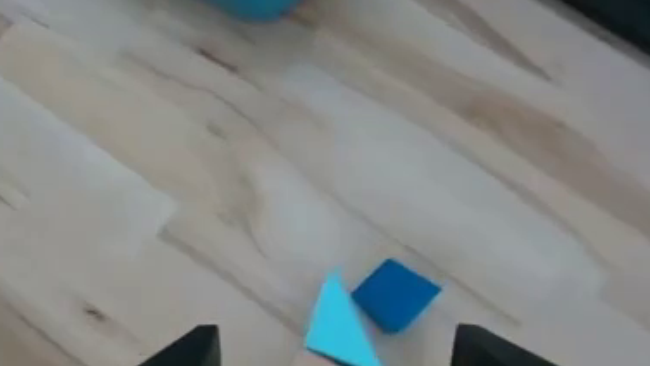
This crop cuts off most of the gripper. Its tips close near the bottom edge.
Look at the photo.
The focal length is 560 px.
[request] How far are the tips of the gripper jaws from the light teal block at pixel x=338, y=339, in cm? A rough figure will do.
[reply] Around 16 cm to the light teal block at pixel x=338, y=339.
